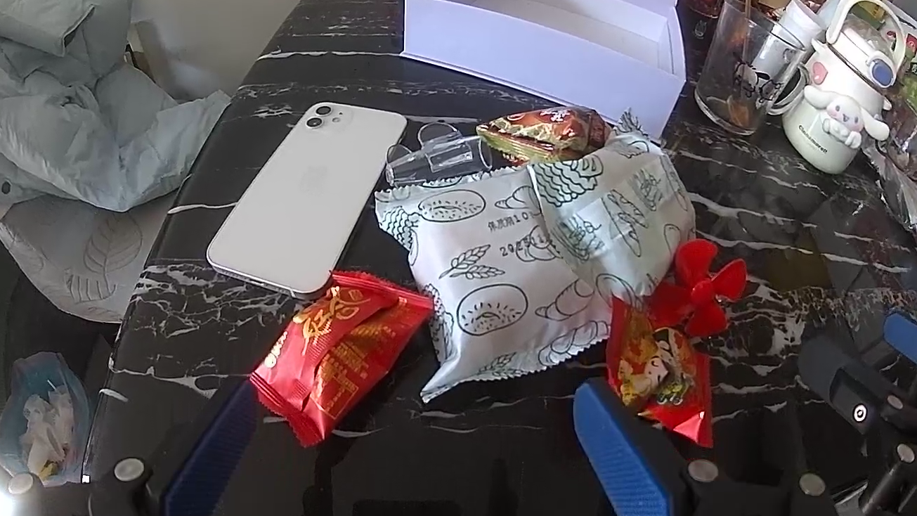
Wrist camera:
<question>Would the red snack packet located at (341, 355) make it through a 3.4 inches-wide passage?
(1) No (2) Yes</question>
<answer>2</answer>
<question>How far is the red snack packet located at (341, 355) from where the picture was taken?
(1) 6.2 inches (2) 3.4 inches</question>
<answer>1</answer>
<question>Estimate depth: the black marble table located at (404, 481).
(1) 3.5 inches (2) 6.1 inches (3) 2.0 inches (4) 1.1 inches</question>
<answer>2</answer>
<question>i need the depth for the brown-green packet located at (544, 133)
(1) 23.6 inches (2) 8.4 inches (3) 16.7 inches (4) 11.9 inches</question>
<answer>2</answer>
<question>Length of the straight line joining the brown-green packet located at (544, 133) and the red propeller toy located at (703, 292)?
(1) 2.8 inches (2) 4.6 inches</question>
<answer>2</answer>
<question>Tell me the distance between the camera and the white phone.
(1) 36.4 inches (2) 8.9 inches (3) 18.0 inches</question>
<answer>2</answer>
